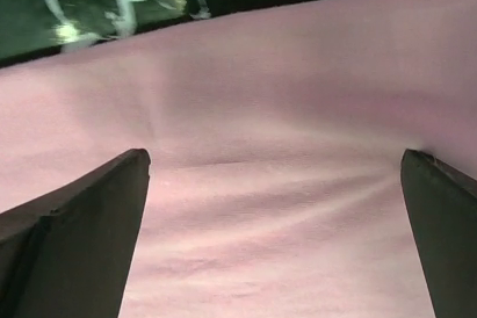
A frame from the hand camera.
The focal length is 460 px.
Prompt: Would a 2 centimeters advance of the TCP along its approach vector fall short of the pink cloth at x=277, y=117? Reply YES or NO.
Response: NO

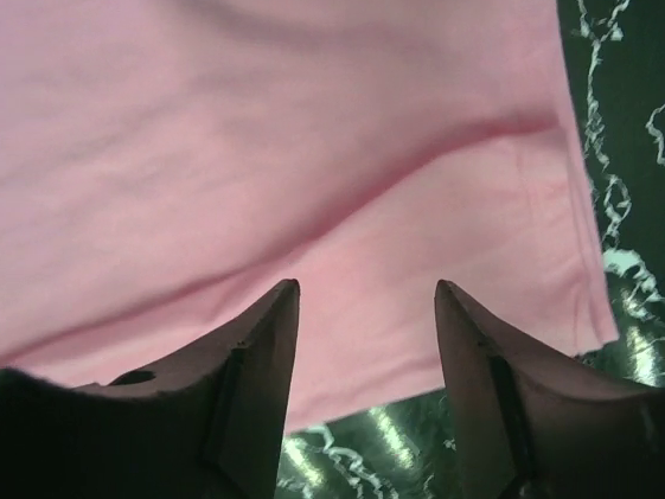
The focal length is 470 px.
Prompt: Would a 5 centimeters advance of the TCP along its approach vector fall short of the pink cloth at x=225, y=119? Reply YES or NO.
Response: YES

